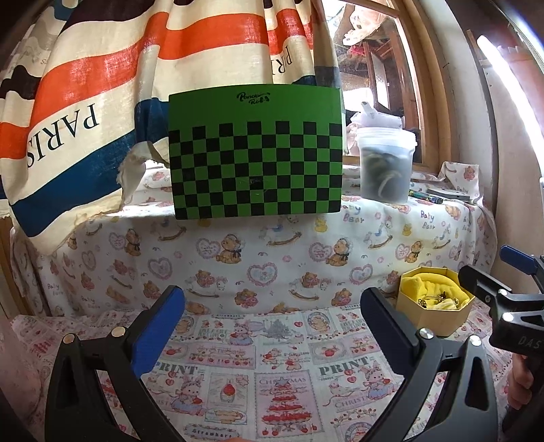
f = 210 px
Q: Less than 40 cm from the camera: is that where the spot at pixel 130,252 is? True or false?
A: True.
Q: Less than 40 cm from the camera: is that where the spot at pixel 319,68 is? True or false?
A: True.
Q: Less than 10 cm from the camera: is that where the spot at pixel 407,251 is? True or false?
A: False.
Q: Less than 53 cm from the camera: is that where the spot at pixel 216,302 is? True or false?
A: True.
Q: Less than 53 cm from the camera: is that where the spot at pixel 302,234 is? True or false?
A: True.
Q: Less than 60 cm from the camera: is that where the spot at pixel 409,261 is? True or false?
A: True.
